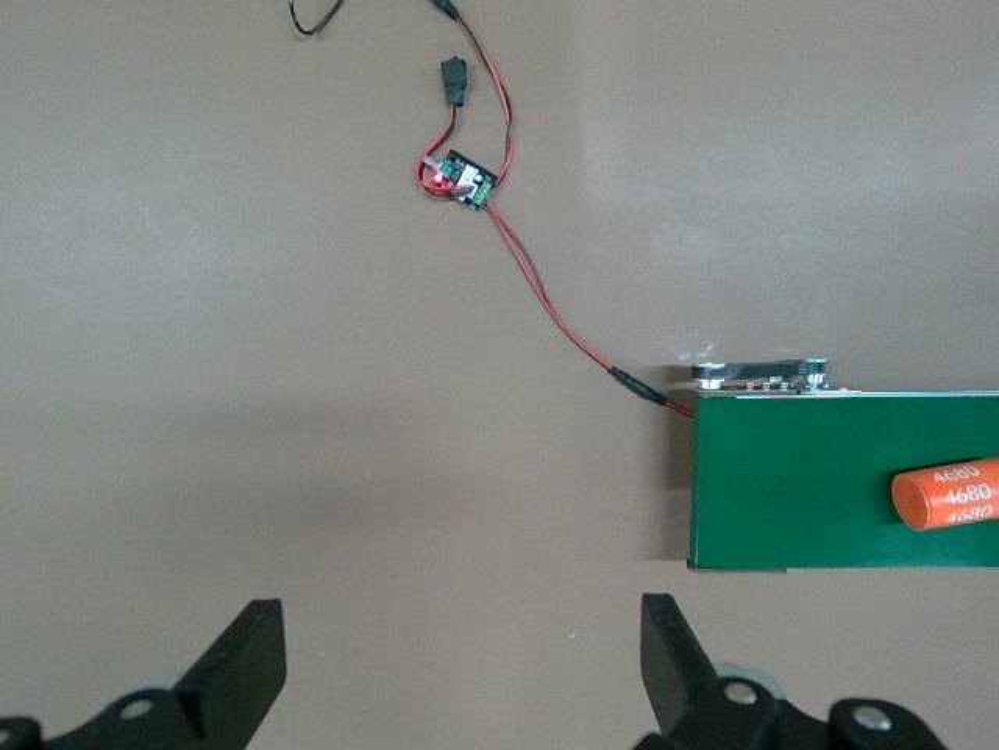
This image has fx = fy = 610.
distance from fingertips to the small circuit board located at (470, 180) in metres? 0.441 m
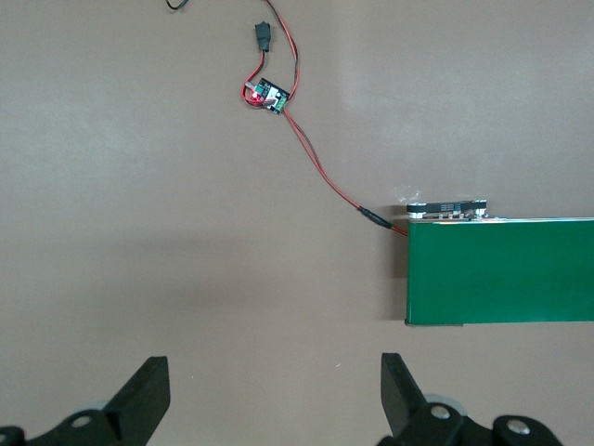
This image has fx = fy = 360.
distance from fingertips to the small circuit board located at (273, 97) in metres? 0.449 m
